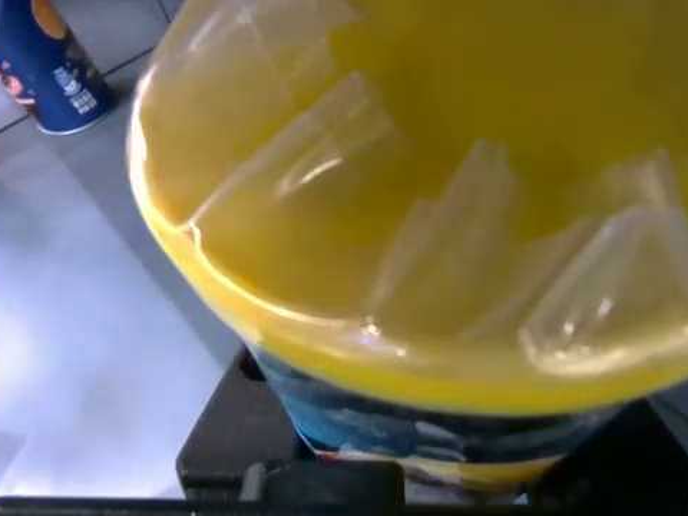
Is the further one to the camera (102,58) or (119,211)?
(102,58)

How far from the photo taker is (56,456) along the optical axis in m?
0.256

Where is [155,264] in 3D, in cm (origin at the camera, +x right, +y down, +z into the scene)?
(-12.5, 0.4, 31.9)

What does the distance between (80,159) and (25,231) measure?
0.235 feet

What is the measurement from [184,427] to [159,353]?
0.049 metres

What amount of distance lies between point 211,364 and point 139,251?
0.345ft

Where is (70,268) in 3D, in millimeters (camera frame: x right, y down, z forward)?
(-183, 7, 327)

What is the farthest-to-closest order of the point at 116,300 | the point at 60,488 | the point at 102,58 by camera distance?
1. the point at 102,58
2. the point at 116,300
3. the point at 60,488

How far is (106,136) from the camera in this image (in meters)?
0.397

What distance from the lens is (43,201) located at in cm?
36.5

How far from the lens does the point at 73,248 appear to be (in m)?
0.336

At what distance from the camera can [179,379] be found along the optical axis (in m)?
0.272

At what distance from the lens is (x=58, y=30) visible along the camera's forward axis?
1.129ft

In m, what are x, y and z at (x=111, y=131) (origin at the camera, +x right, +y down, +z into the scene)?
(-0.193, -0.105, 0.400)

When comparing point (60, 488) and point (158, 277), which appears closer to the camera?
point (60, 488)

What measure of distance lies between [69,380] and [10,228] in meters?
0.144

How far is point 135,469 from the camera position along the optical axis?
0.811 ft

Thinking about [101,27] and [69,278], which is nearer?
[69,278]

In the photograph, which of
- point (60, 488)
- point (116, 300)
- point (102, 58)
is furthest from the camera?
point (102, 58)

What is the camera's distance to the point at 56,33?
0.344 m

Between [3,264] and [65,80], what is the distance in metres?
0.142

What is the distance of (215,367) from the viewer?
273 millimetres

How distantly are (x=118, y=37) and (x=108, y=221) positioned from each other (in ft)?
0.726
